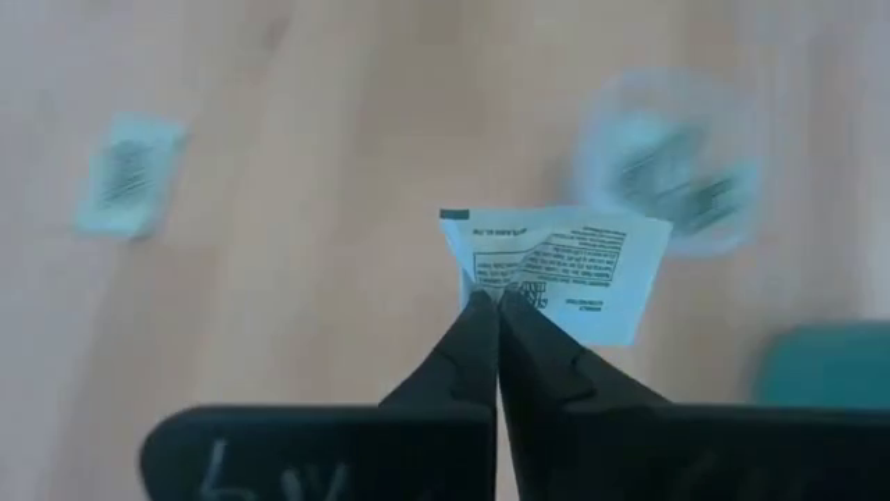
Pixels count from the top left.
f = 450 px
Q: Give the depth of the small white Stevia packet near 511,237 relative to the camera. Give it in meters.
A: 0.107
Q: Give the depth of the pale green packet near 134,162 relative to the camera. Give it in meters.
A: 0.215
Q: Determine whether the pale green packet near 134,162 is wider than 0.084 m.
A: nope
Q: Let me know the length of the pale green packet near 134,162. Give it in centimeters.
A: 5.8
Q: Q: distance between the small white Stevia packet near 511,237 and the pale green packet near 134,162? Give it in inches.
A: 7.9
